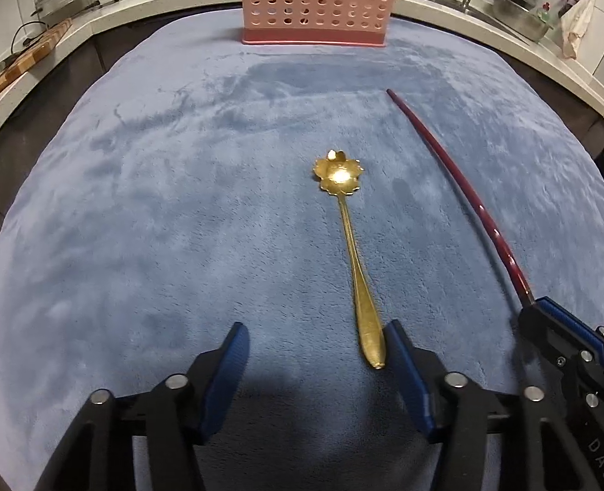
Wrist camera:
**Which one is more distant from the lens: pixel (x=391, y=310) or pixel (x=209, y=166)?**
pixel (x=209, y=166)

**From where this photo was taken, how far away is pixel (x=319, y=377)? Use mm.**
113

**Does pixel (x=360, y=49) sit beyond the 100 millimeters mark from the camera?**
Yes.

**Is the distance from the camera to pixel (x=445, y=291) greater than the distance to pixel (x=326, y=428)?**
Yes.

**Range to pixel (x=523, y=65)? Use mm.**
443

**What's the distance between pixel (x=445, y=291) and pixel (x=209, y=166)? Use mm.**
156

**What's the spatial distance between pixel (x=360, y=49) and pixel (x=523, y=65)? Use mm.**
573

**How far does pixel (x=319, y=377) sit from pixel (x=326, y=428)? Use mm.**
24

